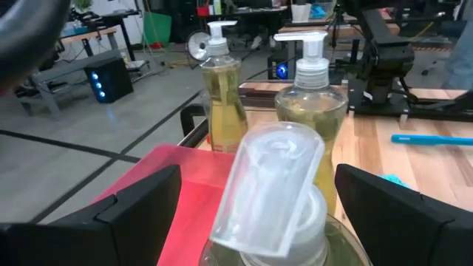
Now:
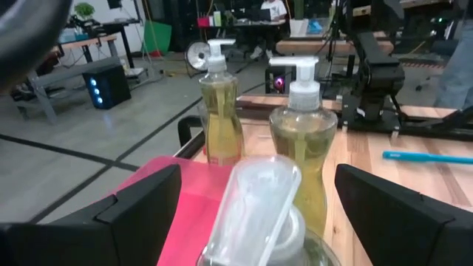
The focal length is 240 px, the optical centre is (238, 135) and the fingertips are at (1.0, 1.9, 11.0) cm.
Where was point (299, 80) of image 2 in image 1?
[307, 57]
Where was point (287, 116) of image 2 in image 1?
[294, 95]
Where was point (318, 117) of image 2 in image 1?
[327, 95]
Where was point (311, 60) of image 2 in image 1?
[319, 33]
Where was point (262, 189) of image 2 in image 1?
[277, 160]
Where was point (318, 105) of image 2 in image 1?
[327, 83]
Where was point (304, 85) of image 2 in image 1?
[311, 61]
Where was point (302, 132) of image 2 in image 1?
[310, 112]
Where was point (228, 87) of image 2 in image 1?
[230, 71]
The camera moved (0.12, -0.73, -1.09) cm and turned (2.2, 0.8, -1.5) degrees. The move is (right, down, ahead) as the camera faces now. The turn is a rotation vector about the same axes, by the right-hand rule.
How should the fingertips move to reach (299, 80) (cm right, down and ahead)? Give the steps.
Match in image 1: (307, 57)
Lens distortion: small, but there's too little parallax to triangulate reliably
Depth: about 20.8 cm
Right of the camera = (x - centre x) * depth / focal length = (299 - 238) * 20.8 / 240 = 5.3 cm
Down from the camera = (y - centre y) * depth / focal length = (80 - 135) * 20.8 / 240 = -4.8 cm
Offset = (right, down, depth) - fingertips = (5.3, -4.8, 20.8) - (1.0, 1.9, 11.0) = (4.3, -6.7, 9.8) cm
Would the fingertips close on that exact spot? no
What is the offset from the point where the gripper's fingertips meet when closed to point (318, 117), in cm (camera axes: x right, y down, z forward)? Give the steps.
Match in image 1: (327, 95)
Lens distortion: small
Without the rotation = (327, 95) rotated by (-2.2, -0.8, 1.5) degrees = (324, 107)
Shift in y = 107 - 117 = -10 px
Pixels from centre = 107 - 135 = -28 px
Depth = (focal length * move down - pixels from centre * move ahead) / shift = (240 * (-0.73) - (-28) * (-1.09)) / (-10) = (-175.2 - 30.52) / (-10) = -205.72 / (-10) = 20.6 cm
Right of the camera = (x - centre x) * depth / focal length = (318 - 238) * 20.6 / 240 = 6.9 cm
Down from the camera = (y - centre y) * depth / focal length = (117 - 135) * 20.6 / 240 = -1.5 cm
Offset = (right, down, depth) - fingertips = (6.9, -1.5, 20.6) - (1.0, 1.9, 11.0) = (5.9, -3.4, 9.6) cm
Would the fingertips close on that exact spot? no
